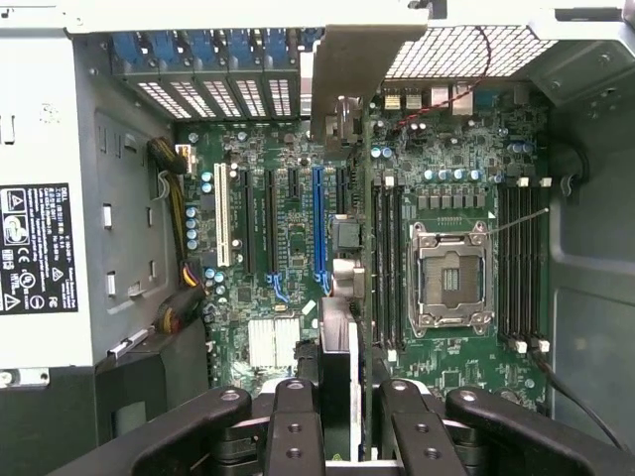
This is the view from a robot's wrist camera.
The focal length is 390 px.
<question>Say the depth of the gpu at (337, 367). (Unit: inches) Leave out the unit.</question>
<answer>4.5</answer>
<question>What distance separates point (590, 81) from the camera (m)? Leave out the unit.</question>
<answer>0.254</answer>
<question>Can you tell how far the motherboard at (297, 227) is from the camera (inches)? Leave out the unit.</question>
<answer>13.4</answer>
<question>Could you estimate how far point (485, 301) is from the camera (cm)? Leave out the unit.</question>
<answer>34.8</answer>
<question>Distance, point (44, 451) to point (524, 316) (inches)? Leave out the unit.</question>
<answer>14.2</answer>
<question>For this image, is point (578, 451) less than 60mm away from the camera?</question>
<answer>no</answer>
